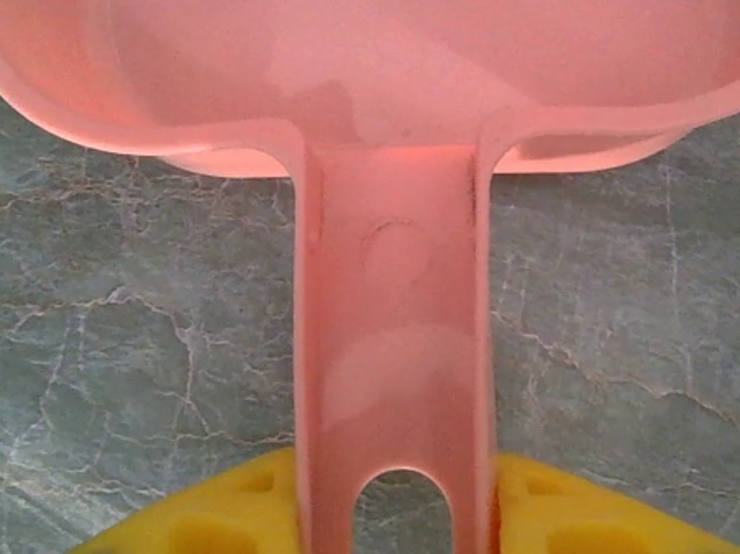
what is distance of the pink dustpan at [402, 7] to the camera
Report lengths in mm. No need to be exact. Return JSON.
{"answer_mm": 123}
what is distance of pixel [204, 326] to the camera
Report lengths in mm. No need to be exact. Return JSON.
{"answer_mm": 128}
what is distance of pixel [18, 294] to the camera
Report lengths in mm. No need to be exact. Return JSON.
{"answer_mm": 128}
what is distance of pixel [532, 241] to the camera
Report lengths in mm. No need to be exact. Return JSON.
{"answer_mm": 128}
